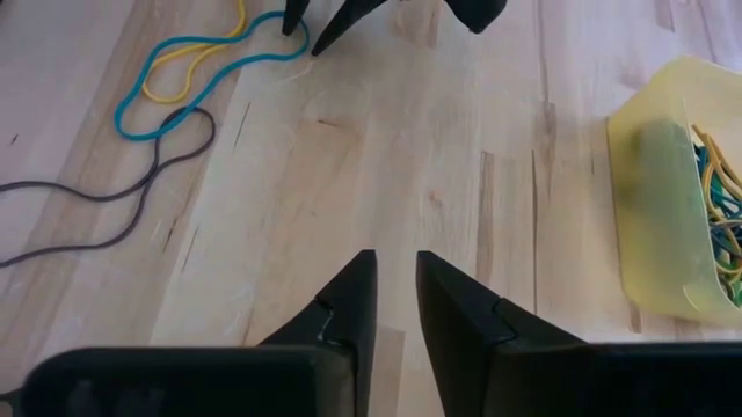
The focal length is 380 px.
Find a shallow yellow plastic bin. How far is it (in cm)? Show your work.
Pixel: (666, 209)
Endpoints: (674, 60), (674, 315)
Size in pixels = 315 − 60 = 255 px
Real size ≈ 18.1 cm
Depth = focal length × real size ÷ size in pixels = 380 × 18.1 ÷ 255 = 27.0 cm
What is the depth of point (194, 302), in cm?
19.8
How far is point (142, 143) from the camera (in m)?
0.217
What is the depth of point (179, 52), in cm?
24.2
